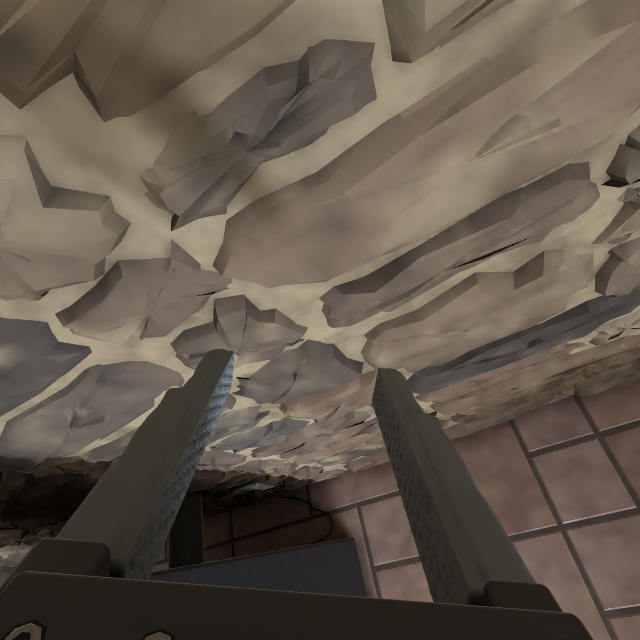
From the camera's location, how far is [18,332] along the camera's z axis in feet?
1.067

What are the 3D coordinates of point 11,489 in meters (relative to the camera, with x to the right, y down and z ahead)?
(-0.515, 0.283, 0.643)

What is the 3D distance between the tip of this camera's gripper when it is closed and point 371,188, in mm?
153

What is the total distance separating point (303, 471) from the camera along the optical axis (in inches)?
41.32

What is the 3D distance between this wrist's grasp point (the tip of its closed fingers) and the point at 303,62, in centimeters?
16.0

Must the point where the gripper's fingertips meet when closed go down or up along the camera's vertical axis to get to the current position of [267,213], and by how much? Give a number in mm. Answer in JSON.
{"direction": "up", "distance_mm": 99}

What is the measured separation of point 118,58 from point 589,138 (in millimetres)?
296

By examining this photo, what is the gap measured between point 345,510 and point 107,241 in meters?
1.128

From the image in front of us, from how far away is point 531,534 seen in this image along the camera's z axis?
918 mm

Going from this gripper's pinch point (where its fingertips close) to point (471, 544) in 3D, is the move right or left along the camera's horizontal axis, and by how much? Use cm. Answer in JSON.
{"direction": "right", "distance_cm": 3.8}

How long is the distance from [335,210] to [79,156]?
157mm

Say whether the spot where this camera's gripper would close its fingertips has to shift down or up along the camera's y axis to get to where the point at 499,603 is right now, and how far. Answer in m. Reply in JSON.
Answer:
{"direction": "down", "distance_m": 0.025}

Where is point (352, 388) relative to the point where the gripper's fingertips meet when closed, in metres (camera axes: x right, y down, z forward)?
(0.055, 0.078, 0.411)

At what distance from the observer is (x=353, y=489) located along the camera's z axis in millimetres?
1174

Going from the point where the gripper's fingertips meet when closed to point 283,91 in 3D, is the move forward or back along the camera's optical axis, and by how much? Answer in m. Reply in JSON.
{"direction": "forward", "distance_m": 0.038}

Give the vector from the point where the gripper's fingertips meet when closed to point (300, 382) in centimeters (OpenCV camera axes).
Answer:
(-1.9, 5.8, 34.4)

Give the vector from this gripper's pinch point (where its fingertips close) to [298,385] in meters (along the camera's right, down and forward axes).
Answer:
(-0.022, 0.064, 0.354)

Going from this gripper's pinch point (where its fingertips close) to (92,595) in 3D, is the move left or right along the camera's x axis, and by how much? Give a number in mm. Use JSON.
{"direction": "left", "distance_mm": 23}

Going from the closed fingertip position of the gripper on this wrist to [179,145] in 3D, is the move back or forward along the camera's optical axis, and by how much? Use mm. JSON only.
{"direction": "forward", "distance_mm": 55}

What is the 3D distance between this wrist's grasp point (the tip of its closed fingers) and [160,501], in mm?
89
